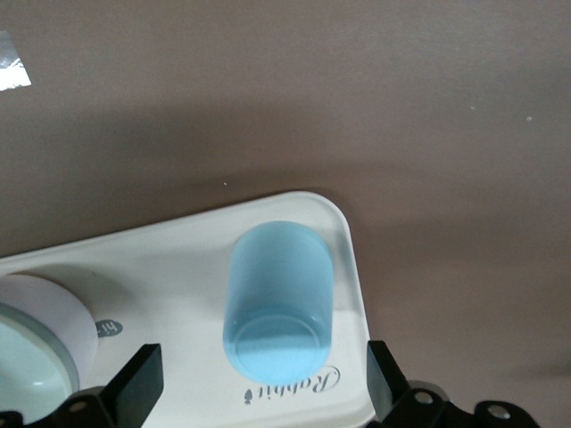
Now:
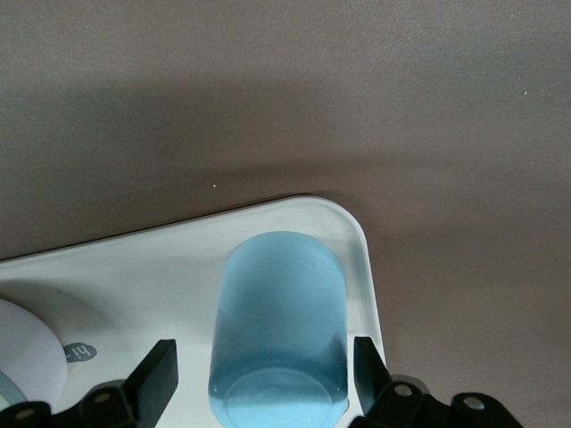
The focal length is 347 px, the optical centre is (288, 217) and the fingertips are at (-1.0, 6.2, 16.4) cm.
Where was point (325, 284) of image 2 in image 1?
[315, 261]
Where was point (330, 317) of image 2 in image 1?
[320, 285]
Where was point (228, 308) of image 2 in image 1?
[238, 276]
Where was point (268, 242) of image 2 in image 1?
[268, 229]
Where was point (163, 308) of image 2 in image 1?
[180, 288]
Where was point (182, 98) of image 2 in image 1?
[200, 113]
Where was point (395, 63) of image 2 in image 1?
[368, 85]
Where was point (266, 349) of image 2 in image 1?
[267, 302]
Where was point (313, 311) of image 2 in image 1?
[306, 280]
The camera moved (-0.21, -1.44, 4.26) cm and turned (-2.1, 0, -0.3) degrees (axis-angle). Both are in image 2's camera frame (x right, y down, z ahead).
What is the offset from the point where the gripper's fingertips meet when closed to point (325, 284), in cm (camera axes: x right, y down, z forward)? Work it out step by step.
Same point in image 1: (315, 261)
Lens distortion: small
Without the rotation = (315, 261) rotated by (2.1, 0, 0.3) degrees = (315, 248)
Disparity in y = 248 - 284 = -36 px
Pixels from centre = 248 - 217 = 31 px
Depth = (focal length × move down - pixels from centre × move ahead) / disparity = (347 × (-1.44) - 31 × 4.26) / (-36) = (-499.68 - 132.06) / (-36) = -631.74 / (-36) = 17.5 cm
Right of the camera = (x - centre x) × depth / focal length = (325 - 288) × 17.5 / 347 = 1.9 cm
Down from the camera = (y - centre y) × depth / focal length = (284 - 217) × 17.5 / 347 = 3.4 cm
From the fingertips = (right, down, depth) - fingertips = (1.9, 3.4, 17.5) - (-1.0, 6.2, 16.4) = (2.9, -2.8, 1.1) cm
If I closed now, would that point be between the fingertips? no
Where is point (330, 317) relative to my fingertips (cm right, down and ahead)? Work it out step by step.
Same point in image 1: (320, 285)
Lens distortion: small
Without the rotation = (320, 285) rotated by (2.1, 0, 0.3) degrees = (319, 272)
Disparity in y = 272 - 317 = -45 px
Pixels from centre = 272 - 217 = 55 px
Depth = (focal length × move down - pixels from centre × move ahead) / disparity = (347 × (-1.44) - 55 × 4.26) / (-45) = (-499.68 - 234.3) / (-45) = -733.98 / (-45) = 16.3 cm
Right of the camera = (x - centre x) × depth / focal length = (330 - 288) × 16.3 / 347 = 2.0 cm
Down from the camera = (y - centre y) × depth / focal length = (317 - 217) × 16.3 / 347 = 4.7 cm
From the fingertips = (right, down, depth) - fingertips = (2.0, 4.7, 16.3) - (-1.0, 6.2, 16.4) = (3.0, -1.5, -0.1) cm
If I closed now, would that point be between the fingertips? maybe
